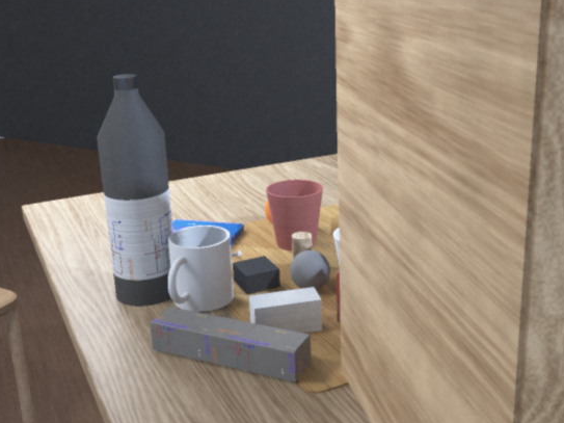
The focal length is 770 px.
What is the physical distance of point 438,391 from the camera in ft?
1.957

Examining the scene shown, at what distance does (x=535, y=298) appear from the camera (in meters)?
0.446

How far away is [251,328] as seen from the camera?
0.910 m

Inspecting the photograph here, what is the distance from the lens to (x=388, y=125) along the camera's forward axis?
0.637 meters

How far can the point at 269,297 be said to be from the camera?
974mm

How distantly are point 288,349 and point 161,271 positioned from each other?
0.900 feet

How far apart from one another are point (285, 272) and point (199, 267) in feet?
0.561

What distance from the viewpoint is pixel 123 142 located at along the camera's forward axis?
3.245 ft

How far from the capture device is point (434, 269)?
1.889 ft

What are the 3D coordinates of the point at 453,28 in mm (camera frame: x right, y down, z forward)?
(112, -119, 496)

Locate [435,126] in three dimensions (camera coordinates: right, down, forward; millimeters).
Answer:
(109, -61, 542)

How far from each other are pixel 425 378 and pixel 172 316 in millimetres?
411

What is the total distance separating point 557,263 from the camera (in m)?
0.442
